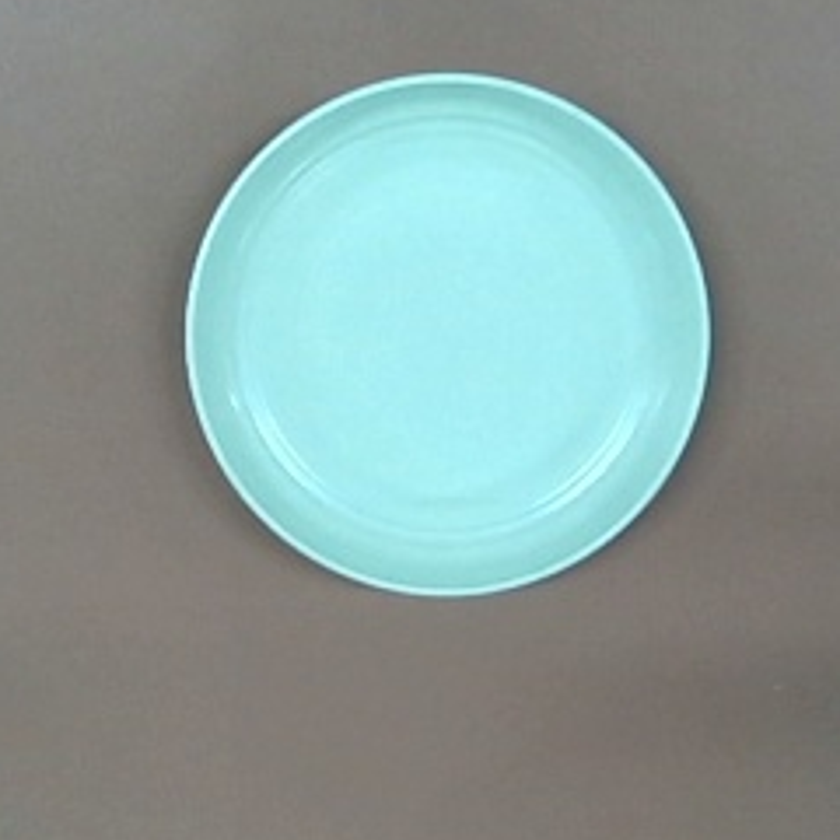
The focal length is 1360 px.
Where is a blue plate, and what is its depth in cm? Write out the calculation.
Position in the image: (446, 323)
Endpoints: (187, 334), (708, 334)
Size in pixels = 708 − 187 = 521 px
Physical size ≈ 19.8 cm
Distance from the camera = focal length × physical size ÷ size in pixels = 1360 × 19.8 ÷ 521 = 51.7 cm
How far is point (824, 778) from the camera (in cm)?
58.8
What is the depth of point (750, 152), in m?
0.519
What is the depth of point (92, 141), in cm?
52.0
